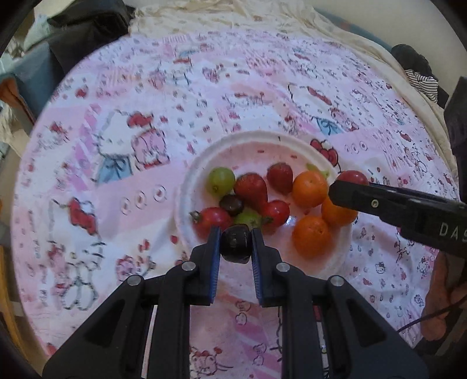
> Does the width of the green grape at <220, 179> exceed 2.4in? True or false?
false
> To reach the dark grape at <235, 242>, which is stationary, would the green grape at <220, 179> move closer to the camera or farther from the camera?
closer
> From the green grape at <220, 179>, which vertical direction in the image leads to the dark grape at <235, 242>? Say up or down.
down
